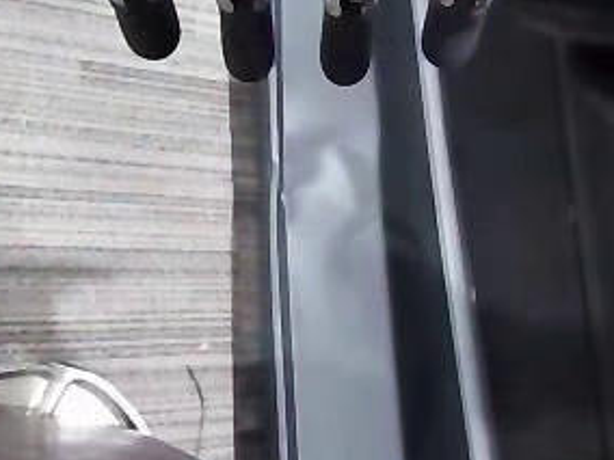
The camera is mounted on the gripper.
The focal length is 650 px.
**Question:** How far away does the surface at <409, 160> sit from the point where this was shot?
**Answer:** Looks like 56.1 centimeters.

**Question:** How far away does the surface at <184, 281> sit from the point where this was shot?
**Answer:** Looks like 59.4 centimeters.

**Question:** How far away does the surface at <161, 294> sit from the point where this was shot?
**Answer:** Looks like 58.2 centimeters.

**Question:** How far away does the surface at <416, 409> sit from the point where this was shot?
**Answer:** Looks like 52.2 centimeters.

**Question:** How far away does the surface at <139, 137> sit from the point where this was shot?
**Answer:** Looks like 60.0 centimeters.

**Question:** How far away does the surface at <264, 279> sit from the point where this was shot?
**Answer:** Looks like 50.7 centimeters.

